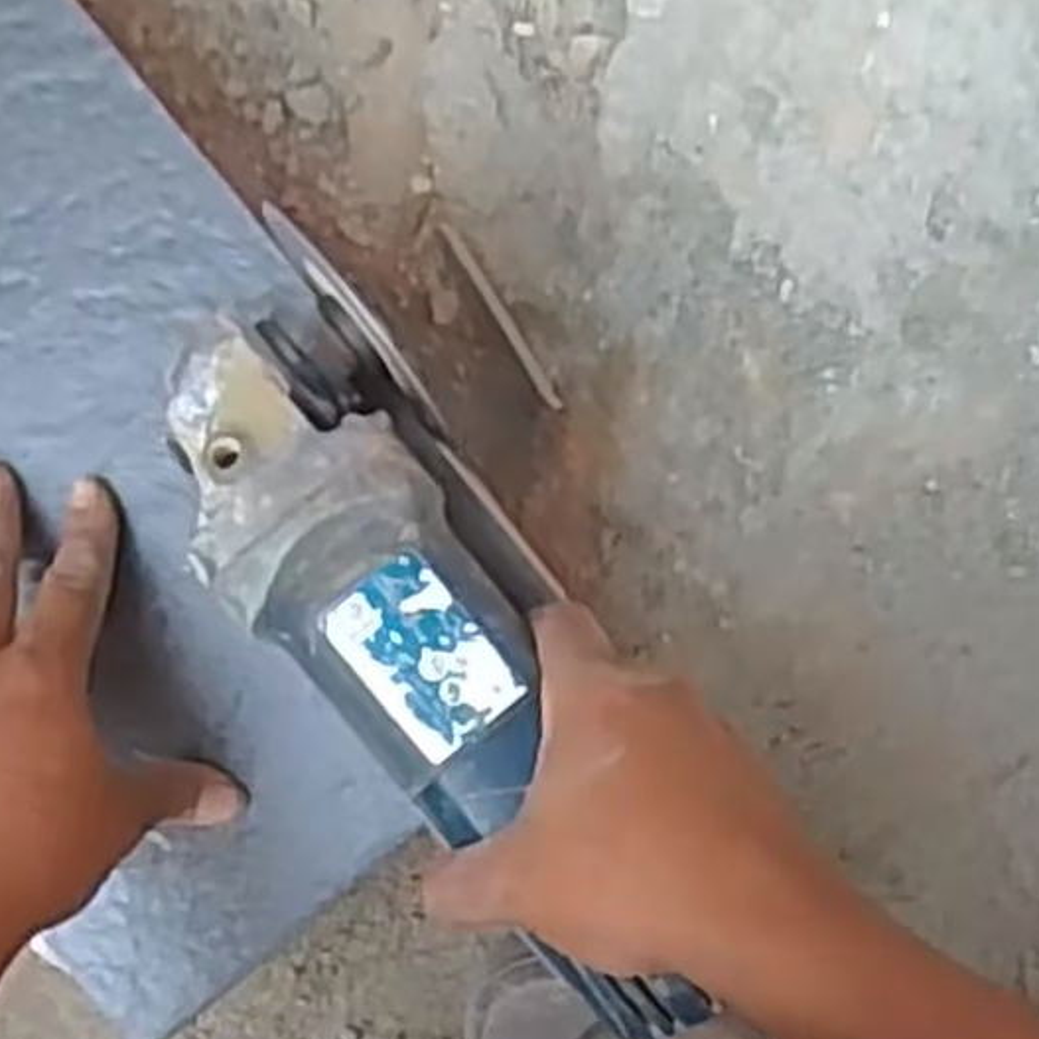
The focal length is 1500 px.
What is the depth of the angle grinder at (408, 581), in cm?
47.3
